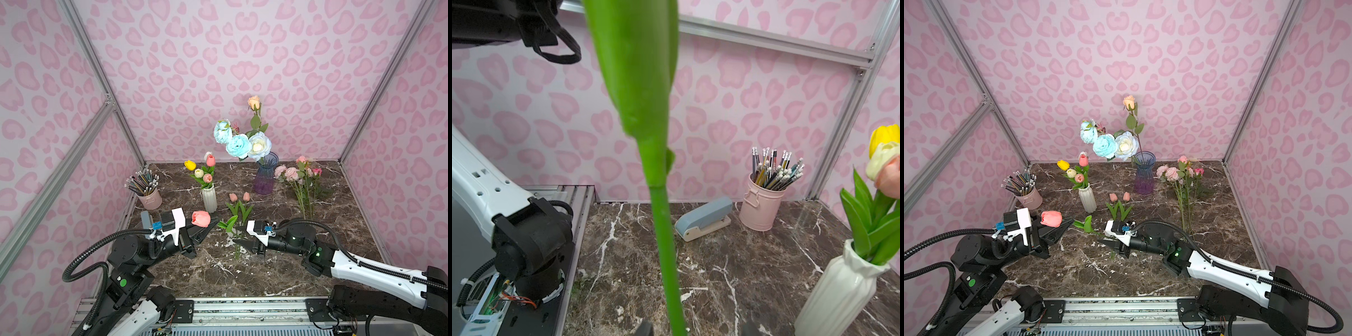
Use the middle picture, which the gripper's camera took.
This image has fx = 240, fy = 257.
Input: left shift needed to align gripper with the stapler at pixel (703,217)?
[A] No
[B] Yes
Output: [A] No
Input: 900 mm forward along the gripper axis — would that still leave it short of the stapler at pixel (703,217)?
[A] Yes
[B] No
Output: [B] No
